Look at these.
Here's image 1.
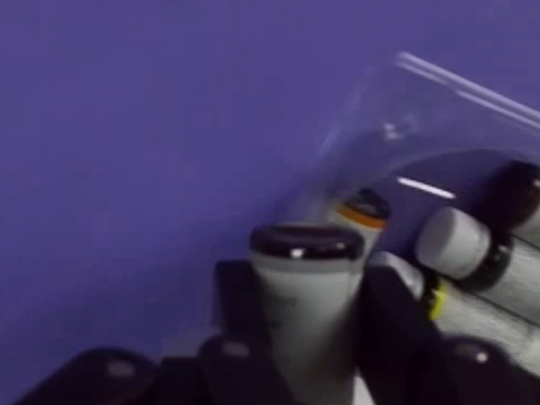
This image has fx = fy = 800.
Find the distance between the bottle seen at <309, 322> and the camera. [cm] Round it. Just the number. 16
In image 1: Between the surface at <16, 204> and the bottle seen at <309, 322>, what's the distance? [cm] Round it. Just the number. 15
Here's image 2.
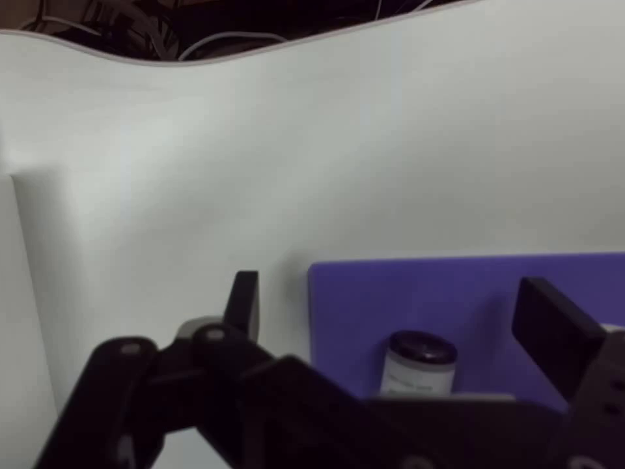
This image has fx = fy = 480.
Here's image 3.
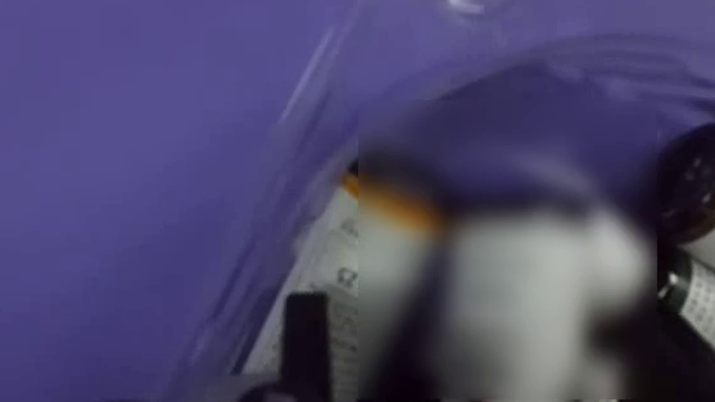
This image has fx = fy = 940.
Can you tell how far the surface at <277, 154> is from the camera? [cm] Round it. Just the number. 19
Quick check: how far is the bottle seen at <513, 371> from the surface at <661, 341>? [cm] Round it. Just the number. 3
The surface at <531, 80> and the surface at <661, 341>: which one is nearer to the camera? surface at <661, 341>
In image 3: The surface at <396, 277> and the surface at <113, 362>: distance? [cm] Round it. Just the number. 7
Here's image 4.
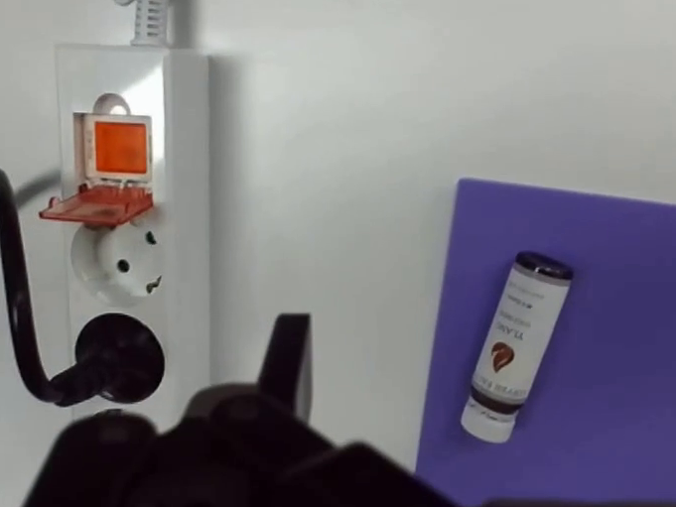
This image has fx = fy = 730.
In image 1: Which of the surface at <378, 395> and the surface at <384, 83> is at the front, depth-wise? surface at <378, 395>
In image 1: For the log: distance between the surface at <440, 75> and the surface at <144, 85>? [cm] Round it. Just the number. 10
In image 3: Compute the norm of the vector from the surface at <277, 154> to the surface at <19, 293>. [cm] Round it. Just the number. 6
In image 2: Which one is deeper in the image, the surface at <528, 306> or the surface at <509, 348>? surface at <509, 348>
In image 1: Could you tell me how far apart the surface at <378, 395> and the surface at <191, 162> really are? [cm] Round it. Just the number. 13
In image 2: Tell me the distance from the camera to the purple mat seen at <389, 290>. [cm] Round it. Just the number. 18
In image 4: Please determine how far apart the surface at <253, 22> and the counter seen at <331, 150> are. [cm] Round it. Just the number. 6
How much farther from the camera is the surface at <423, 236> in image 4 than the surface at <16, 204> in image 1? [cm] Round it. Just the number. 4
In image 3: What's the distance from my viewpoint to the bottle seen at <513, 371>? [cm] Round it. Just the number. 17
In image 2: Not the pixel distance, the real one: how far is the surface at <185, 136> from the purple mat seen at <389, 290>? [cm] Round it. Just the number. 10
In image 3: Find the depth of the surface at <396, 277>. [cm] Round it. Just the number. 17
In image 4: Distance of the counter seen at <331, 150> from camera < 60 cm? yes
